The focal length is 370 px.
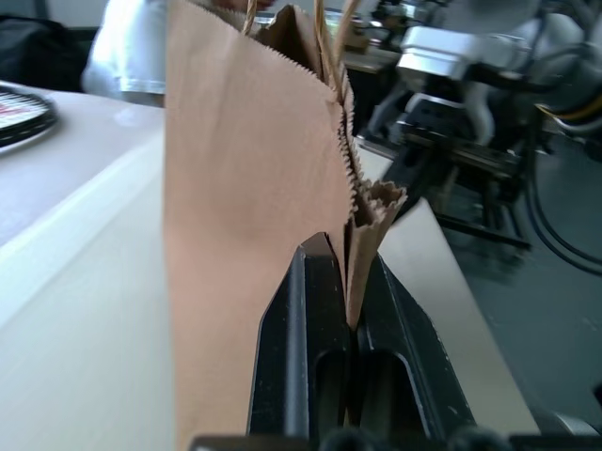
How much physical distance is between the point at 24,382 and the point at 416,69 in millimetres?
269

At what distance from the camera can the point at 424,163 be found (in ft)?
0.79

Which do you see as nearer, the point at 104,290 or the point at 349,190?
the point at 349,190

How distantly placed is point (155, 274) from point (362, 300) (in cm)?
23.5

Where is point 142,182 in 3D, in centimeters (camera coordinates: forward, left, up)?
(38.2, 16.5, 4.7)

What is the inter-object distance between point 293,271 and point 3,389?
0.656 feet

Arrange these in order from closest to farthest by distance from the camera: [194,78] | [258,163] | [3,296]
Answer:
[258,163] < [194,78] < [3,296]

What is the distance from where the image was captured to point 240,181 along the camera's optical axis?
14.2 cm

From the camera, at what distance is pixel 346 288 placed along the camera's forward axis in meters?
0.07

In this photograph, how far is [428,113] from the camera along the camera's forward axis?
235 millimetres

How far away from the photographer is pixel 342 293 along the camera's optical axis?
6.8 cm

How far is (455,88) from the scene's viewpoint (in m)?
0.22

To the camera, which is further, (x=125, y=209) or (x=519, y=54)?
(x=125, y=209)

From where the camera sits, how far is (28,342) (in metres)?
0.21

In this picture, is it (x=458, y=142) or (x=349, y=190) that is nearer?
(x=349, y=190)

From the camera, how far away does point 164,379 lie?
200 mm

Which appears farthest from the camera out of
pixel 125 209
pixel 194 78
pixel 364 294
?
pixel 125 209

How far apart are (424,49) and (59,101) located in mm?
562

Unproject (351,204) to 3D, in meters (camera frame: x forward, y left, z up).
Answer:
(0.073, -0.010, 0.005)

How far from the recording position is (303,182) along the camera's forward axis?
0.327 ft

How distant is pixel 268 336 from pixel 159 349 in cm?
18.0

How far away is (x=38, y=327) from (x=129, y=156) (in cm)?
26.0

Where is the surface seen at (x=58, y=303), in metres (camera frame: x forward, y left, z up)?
(0.235, 0.156, -0.049)
